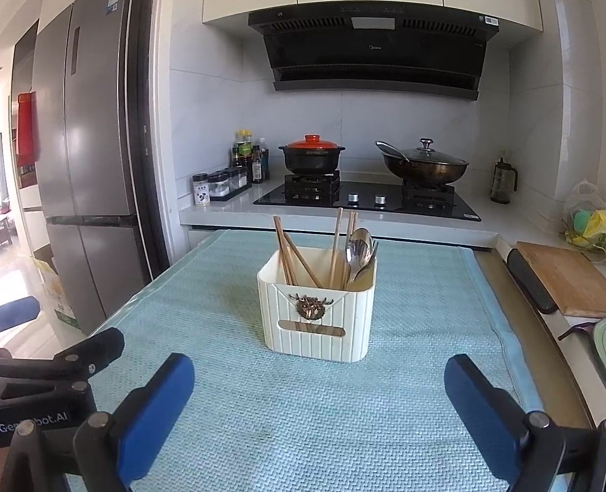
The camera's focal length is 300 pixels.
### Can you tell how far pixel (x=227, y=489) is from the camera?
23.6cm

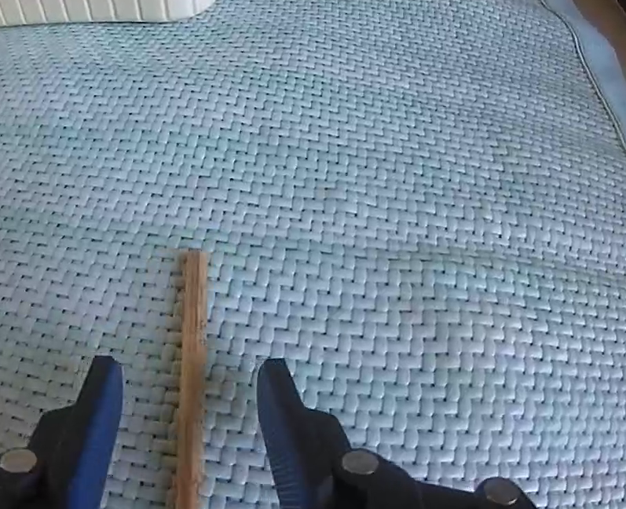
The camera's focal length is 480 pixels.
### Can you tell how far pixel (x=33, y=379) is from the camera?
12.4cm

